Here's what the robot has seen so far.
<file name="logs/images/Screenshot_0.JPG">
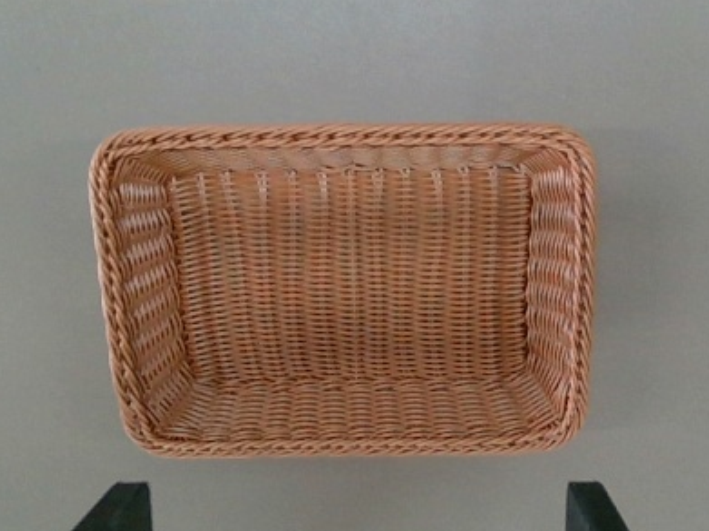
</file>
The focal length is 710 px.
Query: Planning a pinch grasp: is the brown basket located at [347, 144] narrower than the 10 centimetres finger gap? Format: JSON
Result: {"estimate": false}
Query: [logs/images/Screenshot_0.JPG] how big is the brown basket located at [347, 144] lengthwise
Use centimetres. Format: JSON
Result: {"estimate_cm": 34.1}
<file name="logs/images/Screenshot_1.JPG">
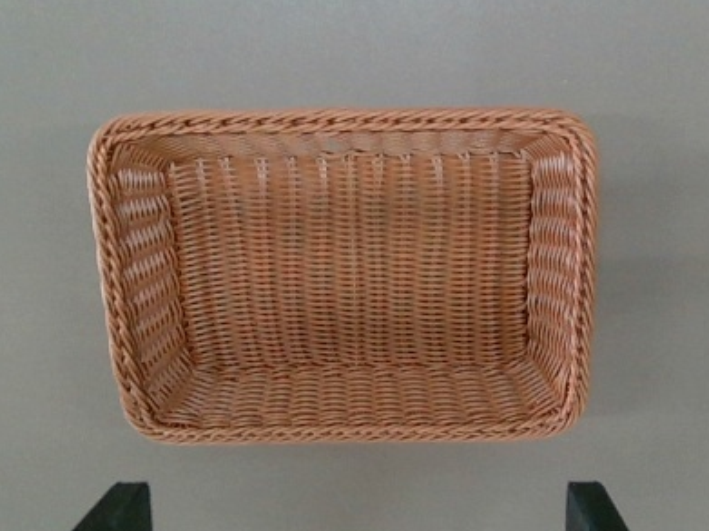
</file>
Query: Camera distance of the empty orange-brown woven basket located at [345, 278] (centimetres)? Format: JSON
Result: {"estimate_cm": 54.8}
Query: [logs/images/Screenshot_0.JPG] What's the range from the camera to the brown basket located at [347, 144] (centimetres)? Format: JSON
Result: {"estimate_cm": 46.9}
